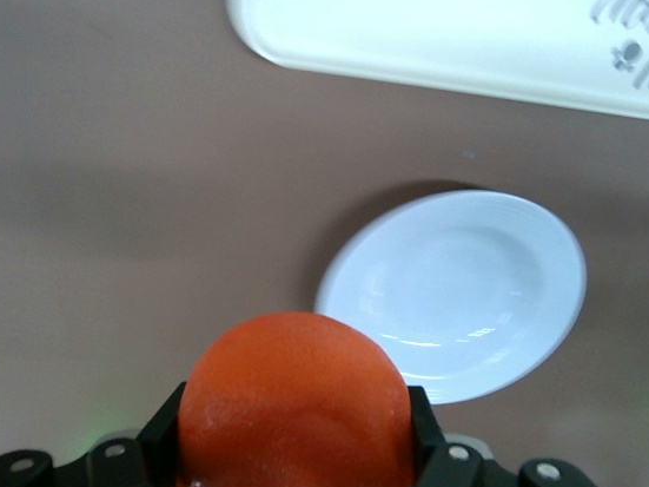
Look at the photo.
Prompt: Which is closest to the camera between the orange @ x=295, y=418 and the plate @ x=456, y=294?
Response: The orange, by the look of it.

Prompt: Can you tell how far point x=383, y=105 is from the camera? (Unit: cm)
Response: 32.3 centimetres, roughly.

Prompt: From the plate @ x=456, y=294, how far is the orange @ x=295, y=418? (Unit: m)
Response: Estimated: 0.314 metres.

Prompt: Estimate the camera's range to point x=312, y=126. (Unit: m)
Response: Estimated at 0.328 metres.

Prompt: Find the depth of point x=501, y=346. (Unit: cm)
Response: Its depth is about 42.9 centimetres.

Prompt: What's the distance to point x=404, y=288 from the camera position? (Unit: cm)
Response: Depth: 39.1 centimetres.

